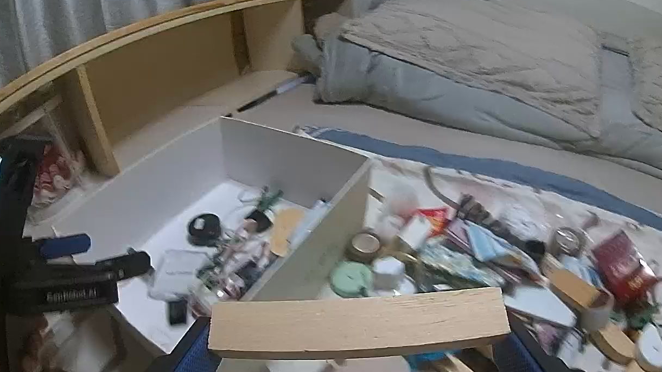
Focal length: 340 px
Prompt: The wooden block at (373,327): how wide? A rough figure will do.
Response: 2 cm, roughly.

